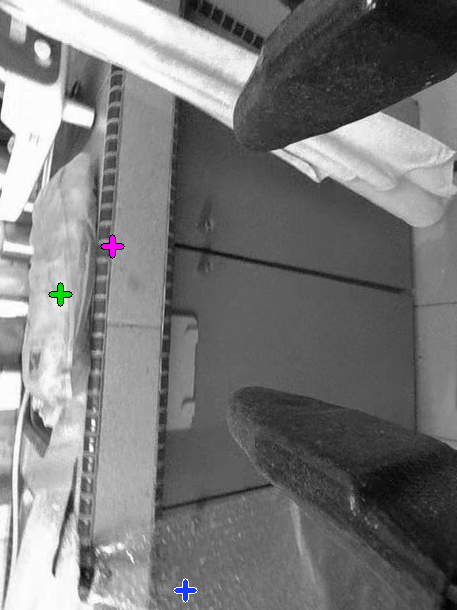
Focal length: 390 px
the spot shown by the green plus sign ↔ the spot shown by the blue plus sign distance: 34.2 cm
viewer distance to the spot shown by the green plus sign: 39.4 cm
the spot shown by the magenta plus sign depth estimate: 41.1 cm
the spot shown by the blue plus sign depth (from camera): 41.1 cm
